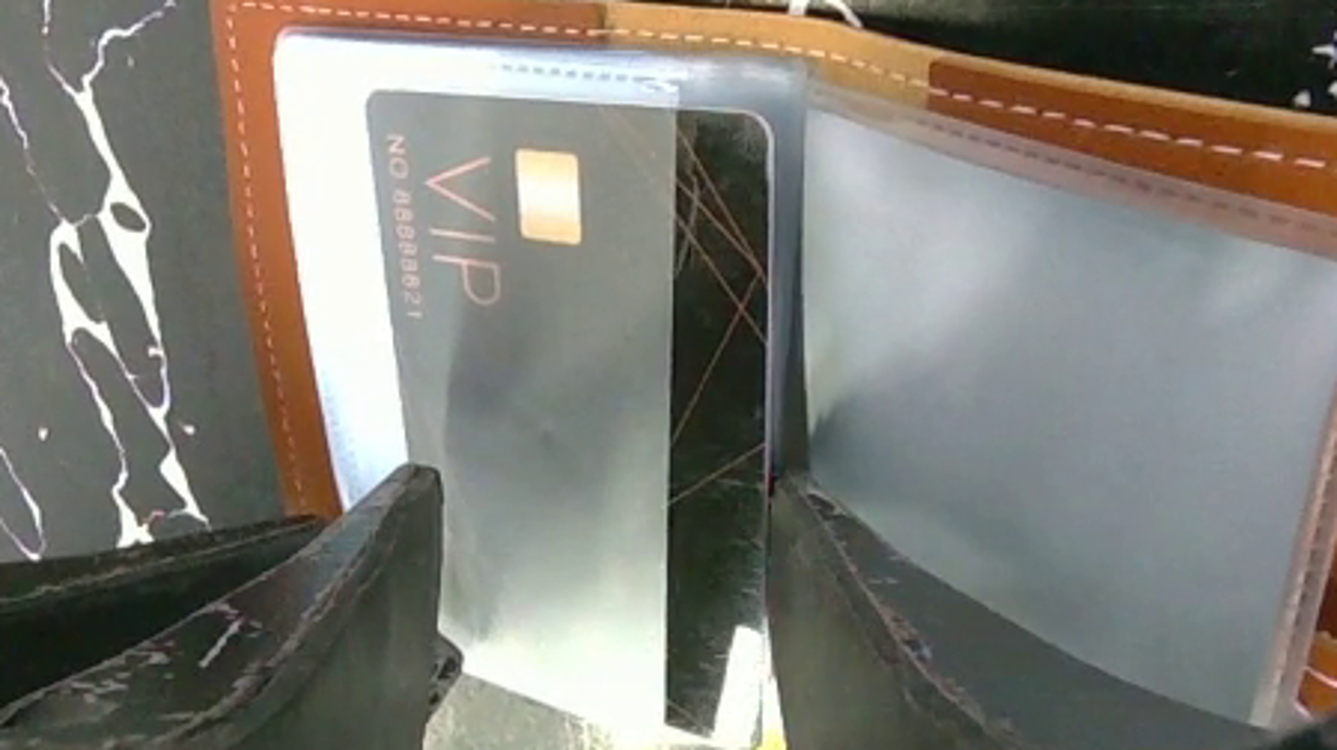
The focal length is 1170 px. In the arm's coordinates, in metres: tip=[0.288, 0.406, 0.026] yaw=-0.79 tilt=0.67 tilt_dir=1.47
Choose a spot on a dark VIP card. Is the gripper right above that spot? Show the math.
Dark VIP card: at (570, 245)
Where the gripper would land: (611, 501)
Error right in the picture ≈ -0.004 m
Error up in the picture ≈ 0.033 m
Picture right, in the arm's axes = (cos(yaw), sin(yaw)) = (cos(-0.79), sin(-0.79)) = (0.704, -0.710)
Picture up, in the arm's axes = (-sin(yaw), cos(yaw)) = (0.710, 0.704)
Move = error right · picture right + error up · picture up = -0.004 · (0.704, -0.710) + 0.033 · (0.710, 0.704) = (0.021, 0.026) m
New position = tip + move = (0.288, 0.406) + (0.021, 0.026) = (0.309, 0.432) m
Distance to move = √(0.021² + 0.026²) = 0.033 m
Lined up (within 0.02 m)? 0.033 ≥ 0.02, so no
